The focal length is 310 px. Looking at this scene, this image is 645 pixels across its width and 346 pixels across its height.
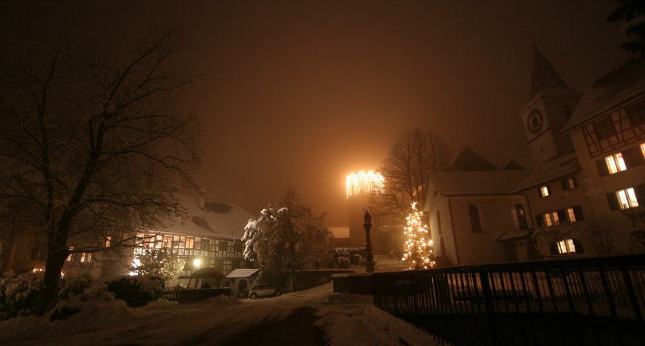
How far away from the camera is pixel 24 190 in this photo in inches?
428

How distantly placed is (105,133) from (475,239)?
30.7 m

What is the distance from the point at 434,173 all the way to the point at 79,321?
31809mm

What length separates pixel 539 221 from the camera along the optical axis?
26.6 metres

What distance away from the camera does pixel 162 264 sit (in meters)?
29.8

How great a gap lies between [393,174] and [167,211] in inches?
1037

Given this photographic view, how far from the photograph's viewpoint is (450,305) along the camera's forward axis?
5.14 meters

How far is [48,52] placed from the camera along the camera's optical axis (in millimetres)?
11469

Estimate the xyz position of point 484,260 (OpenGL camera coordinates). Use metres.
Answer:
(15.35, -8.27, -29.41)

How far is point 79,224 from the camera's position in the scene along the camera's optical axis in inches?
511

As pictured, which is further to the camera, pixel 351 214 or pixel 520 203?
pixel 351 214

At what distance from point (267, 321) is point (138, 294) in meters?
10.6

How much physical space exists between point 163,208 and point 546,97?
39947 millimetres

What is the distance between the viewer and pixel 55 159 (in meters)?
11.7

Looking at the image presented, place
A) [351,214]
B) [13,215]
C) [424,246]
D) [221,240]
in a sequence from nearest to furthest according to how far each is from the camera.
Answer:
1. [13,215]
2. [424,246]
3. [221,240]
4. [351,214]

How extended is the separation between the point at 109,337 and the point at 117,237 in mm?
5971

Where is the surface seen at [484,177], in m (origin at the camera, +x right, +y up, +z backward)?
(18.24, -0.54, -34.94)

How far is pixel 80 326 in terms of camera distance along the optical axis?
10.6 m

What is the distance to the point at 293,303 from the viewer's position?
1898cm

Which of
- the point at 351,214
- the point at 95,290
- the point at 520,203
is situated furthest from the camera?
the point at 351,214

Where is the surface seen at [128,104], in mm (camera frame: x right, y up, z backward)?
(-8090, 2840, -12969)

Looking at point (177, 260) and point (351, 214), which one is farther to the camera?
point (351, 214)

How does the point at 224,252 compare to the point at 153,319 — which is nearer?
the point at 153,319
